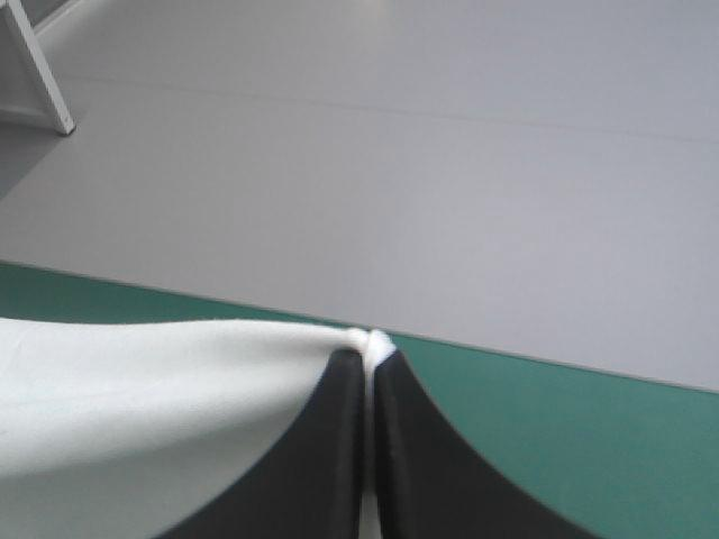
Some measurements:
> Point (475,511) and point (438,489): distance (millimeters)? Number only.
6
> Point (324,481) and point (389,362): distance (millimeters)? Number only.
40
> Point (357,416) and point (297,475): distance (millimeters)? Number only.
23
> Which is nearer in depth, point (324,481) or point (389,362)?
point (324,481)
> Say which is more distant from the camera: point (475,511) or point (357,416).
point (357,416)
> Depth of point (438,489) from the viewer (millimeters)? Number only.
70
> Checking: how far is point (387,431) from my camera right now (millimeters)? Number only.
87
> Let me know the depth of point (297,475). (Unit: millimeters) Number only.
73
